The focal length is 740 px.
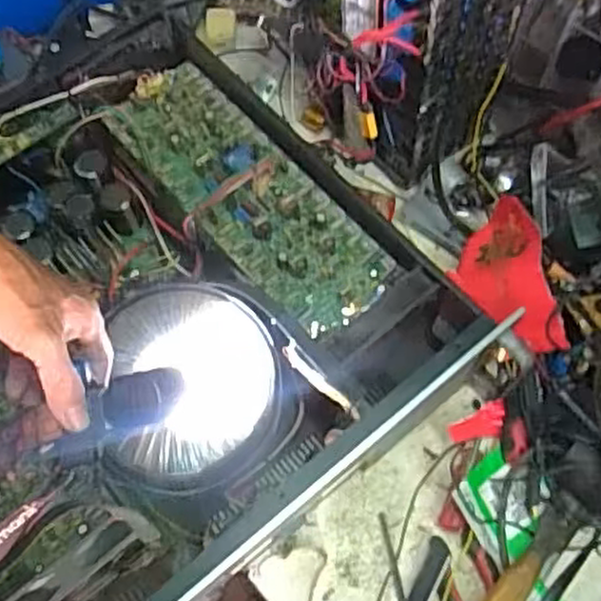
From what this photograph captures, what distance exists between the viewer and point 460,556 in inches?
24.55

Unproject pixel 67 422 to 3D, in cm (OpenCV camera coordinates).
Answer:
(-15.4, 8.0, 47.8)

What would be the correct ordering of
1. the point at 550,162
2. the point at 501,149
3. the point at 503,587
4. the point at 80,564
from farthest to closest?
the point at 501,149, the point at 550,162, the point at 503,587, the point at 80,564

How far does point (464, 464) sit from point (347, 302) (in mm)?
180

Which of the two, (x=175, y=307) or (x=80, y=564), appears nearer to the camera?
(x=80, y=564)

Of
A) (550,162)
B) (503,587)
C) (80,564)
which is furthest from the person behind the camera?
(550,162)

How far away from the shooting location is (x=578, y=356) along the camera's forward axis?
662mm

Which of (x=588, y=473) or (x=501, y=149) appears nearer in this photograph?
(x=588, y=473)

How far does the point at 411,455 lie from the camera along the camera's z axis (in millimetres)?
672

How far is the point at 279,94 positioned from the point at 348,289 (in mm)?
296

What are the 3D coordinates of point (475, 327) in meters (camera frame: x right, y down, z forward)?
(0.137, 0.021, 0.588)

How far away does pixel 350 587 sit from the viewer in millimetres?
627

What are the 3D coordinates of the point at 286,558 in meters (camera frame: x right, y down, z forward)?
(-0.012, 0.219, 0.626)

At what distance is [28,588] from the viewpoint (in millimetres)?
517

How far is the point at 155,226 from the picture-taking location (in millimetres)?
697

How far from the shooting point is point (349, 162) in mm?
783

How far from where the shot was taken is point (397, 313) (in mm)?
599

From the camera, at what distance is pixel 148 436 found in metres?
0.582

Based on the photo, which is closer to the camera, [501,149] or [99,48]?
[99,48]

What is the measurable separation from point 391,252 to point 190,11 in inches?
16.42

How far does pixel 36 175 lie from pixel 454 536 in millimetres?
531

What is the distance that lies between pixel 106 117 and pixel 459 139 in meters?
0.349

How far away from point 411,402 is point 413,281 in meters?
0.106
